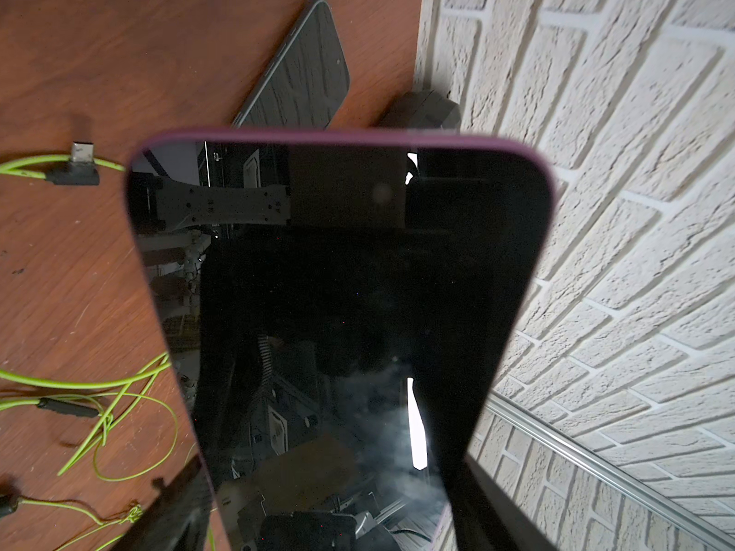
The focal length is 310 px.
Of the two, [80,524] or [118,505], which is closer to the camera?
[80,524]

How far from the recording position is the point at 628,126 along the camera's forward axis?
33.6 cm

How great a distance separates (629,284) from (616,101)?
0.228 m

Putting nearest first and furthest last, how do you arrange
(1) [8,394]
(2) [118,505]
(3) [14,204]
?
(3) [14,204] → (1) [8,394] → (2) [118,505]

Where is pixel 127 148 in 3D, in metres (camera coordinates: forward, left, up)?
(0.147, 0.125, 0.061)

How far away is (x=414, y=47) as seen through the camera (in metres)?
0.370

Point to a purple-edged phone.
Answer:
(337, 286)

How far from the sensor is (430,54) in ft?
1.240

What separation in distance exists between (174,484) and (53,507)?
0.224 meters

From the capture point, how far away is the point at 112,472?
0.217 meters

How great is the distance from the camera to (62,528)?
19.5 centimetres

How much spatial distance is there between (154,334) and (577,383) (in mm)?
706

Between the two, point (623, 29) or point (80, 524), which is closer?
point (80, 524)

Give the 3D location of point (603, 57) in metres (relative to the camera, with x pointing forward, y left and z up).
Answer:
(0.311, -0.211, 0.185)

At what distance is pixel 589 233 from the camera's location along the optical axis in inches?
16.81

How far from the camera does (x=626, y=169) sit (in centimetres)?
36.0

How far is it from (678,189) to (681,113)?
74mm

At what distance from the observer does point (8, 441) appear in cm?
14.5
